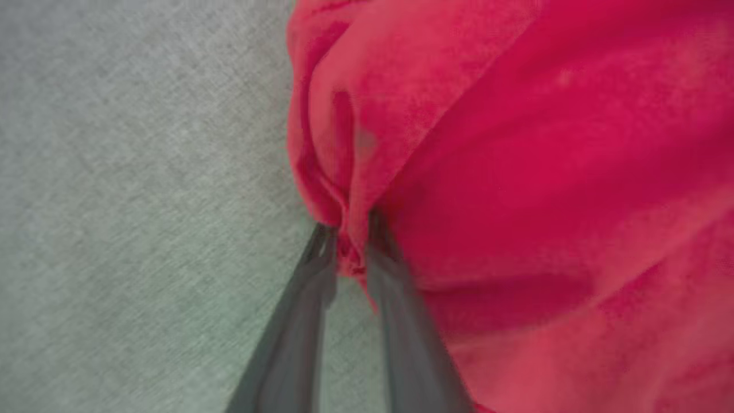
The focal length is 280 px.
Depth of the point at (x=346, y=370) from the viewer in centimeters? No need to be exact.
Answer: 10
Please compute the straight-line distance between the point at (x=183, y=160) and the point at (x=265, y=106). Report lengths in centimeters. No need to be exact.
Answer: 3
Give me the direct distance from the point at (x=72, y=73) to the point at (x=250, y=328). Report lengths in centimeters. No need to be exact.
Answer: 10
